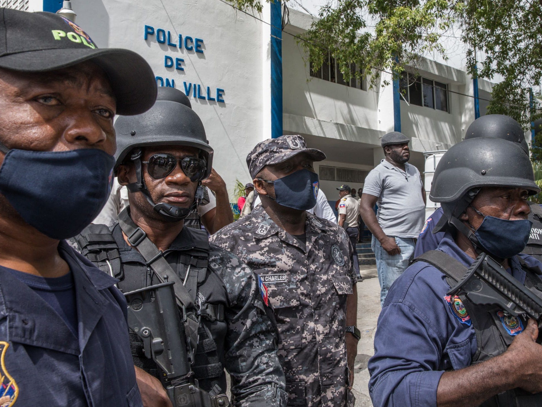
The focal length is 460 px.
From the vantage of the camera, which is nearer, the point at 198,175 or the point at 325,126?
the point at 198,175

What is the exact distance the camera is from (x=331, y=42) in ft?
30.9

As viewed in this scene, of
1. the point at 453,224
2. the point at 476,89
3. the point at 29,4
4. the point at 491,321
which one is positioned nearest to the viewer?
the point at 491,321

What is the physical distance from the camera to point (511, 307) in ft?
5.63

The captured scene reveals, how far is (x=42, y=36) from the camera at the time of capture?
103 centimetres

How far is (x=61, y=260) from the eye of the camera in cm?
119

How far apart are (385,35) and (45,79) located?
7873 millimetres

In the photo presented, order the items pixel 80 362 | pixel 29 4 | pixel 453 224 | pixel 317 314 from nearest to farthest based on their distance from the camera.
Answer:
1. pixel 80 362
2. pixel 453 224
3. pixel 317 314
4. pixel 29 4

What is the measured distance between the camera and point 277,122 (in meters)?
10.4

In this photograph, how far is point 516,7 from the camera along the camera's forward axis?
9.13m

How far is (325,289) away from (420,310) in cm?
90

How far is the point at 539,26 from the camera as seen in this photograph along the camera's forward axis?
10.1m

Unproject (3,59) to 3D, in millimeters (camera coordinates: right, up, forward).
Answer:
(-563, 303, 964)

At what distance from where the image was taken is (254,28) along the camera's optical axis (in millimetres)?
10349

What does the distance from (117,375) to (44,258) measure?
340mm

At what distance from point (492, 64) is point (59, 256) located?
1387cm

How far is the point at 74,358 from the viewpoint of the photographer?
1041mm

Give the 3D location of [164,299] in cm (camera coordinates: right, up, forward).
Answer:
(-36, -32, 157)

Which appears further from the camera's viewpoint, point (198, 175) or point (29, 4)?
point (29, 4)

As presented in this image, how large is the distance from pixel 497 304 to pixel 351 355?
1.25 meters

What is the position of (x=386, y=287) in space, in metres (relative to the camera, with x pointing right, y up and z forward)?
(1.23, -0.89, 4.97)

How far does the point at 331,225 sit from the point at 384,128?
36.5 ft

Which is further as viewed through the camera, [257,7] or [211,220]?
[257,7]
